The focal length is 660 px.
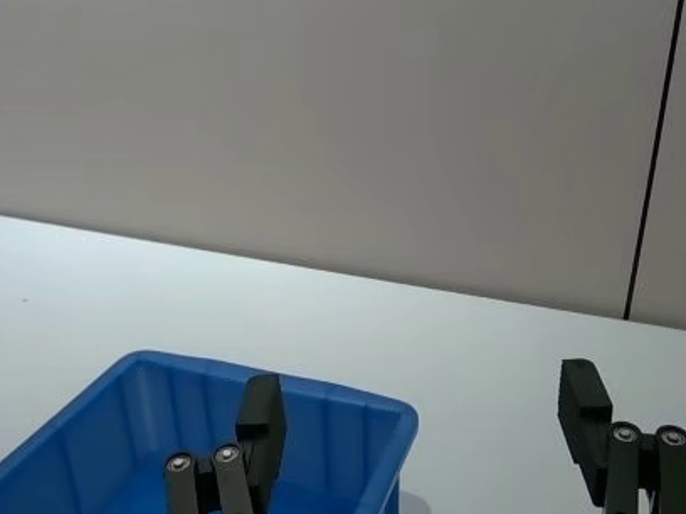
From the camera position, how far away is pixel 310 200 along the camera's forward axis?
61.4 centimetres

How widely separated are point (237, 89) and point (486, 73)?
0.224m

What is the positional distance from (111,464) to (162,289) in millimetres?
233

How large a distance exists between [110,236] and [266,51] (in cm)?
26.2

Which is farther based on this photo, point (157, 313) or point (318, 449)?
point (157, 313)

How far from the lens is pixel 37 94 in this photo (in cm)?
66.3

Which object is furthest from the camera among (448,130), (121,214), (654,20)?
(121,214)

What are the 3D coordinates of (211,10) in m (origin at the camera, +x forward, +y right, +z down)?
(0.575, -0.114, -0.215)

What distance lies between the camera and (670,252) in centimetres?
51.1

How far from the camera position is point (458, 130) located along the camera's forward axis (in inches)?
21.02

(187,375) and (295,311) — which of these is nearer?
(187,375)

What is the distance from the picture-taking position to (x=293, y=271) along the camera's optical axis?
0.626 meters

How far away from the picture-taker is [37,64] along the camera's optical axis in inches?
25.43

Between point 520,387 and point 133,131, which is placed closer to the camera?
point 520,387

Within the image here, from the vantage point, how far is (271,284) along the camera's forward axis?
0.605m

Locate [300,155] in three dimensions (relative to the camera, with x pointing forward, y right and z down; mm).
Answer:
(598, -38, -92)

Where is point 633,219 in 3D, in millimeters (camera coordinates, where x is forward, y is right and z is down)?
(510, 232, -30)

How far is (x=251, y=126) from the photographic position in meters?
0.603

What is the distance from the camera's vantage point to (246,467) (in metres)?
0.145

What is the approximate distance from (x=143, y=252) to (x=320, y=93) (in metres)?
0.240

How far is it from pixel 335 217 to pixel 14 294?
0.284 metres

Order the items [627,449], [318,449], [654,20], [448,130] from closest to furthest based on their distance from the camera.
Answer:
[627,449] < [318,449] < [654,20] < [448,130]

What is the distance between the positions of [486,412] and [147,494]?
0.217m
